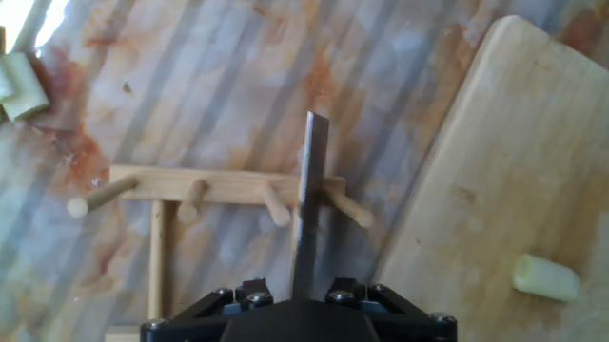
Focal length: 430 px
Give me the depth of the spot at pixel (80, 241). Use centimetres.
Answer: Close to 29.0 centimeters.
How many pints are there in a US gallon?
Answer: Eight pints
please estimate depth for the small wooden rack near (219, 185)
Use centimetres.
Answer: Around 29.0 centimeters.
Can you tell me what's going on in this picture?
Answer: A blade held by a dark gripper points over a wooden rack with pegs, next to a light wooden board with a pale green cylindrical piece on it, all on a marbled, striped-looking surface.
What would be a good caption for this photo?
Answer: A robot's gripper holds a blade above a pegged wooden rack beside a wooden board.
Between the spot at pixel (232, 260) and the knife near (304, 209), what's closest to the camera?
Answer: The knife near (304, 209).
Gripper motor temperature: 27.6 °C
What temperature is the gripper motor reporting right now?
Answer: The gripper motor is at 27.6 °C.
